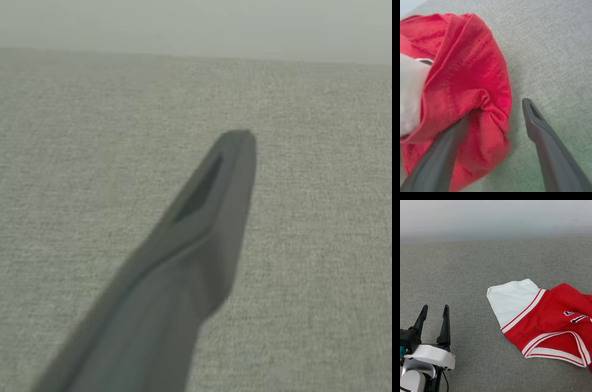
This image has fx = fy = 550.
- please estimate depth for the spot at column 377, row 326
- Roughly 216 millimeters.
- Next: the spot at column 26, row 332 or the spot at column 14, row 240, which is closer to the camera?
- The spot at column 26, row 332.
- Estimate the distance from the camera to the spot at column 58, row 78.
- Roughly 397 millimeters.
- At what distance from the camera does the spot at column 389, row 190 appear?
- Roughly 273 millimeters.
